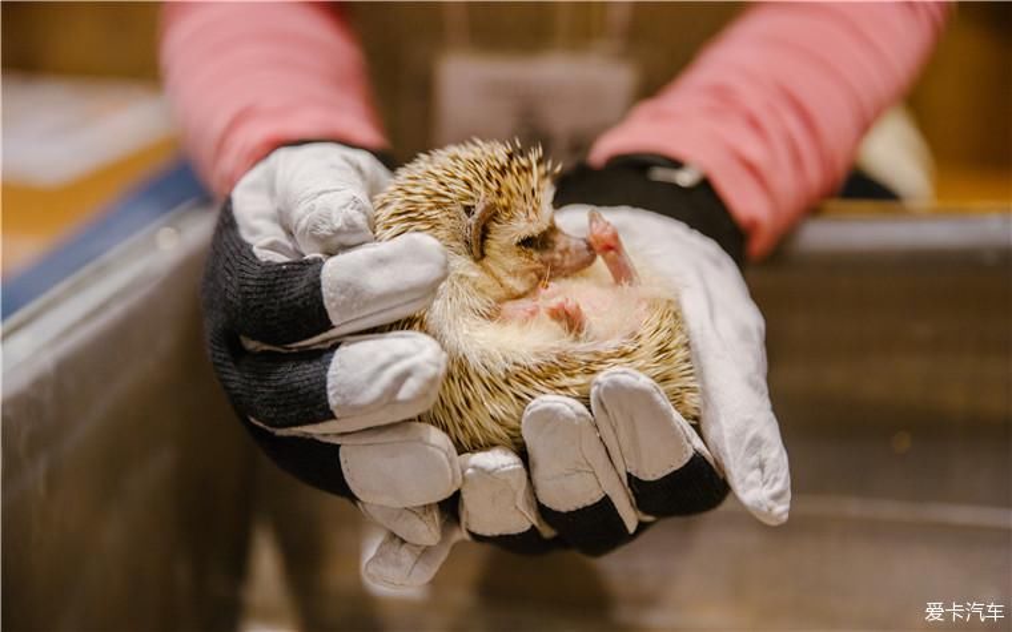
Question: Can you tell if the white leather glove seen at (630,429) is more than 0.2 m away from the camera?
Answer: yes

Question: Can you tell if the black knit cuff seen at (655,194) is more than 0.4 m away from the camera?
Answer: yes

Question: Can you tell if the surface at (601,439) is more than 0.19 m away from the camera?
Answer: yes

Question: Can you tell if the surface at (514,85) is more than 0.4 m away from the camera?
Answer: yes

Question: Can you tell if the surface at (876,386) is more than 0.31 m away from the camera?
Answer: yes

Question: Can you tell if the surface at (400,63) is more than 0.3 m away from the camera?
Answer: yes

